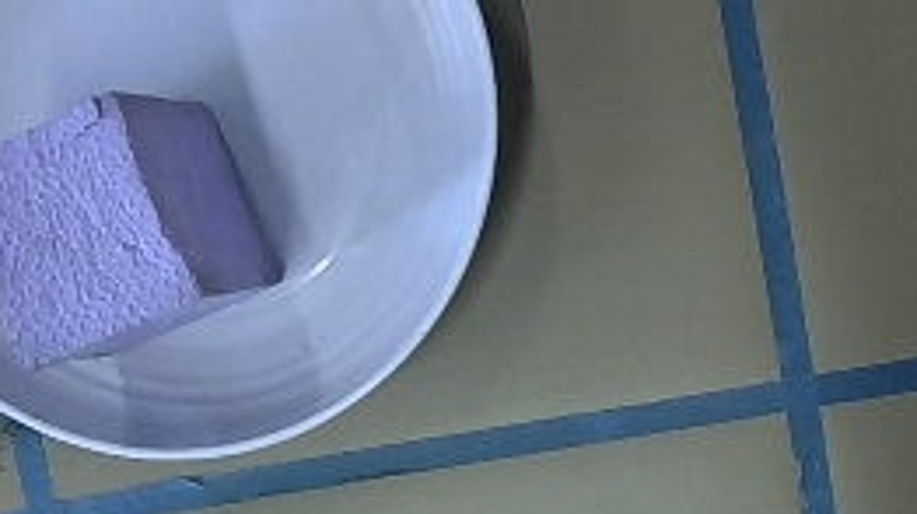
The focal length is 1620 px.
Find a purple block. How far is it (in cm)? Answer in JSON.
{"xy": [110, 225], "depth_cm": 42.4}
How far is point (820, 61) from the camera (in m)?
0.47
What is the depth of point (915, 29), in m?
0.47
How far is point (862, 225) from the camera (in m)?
0.48
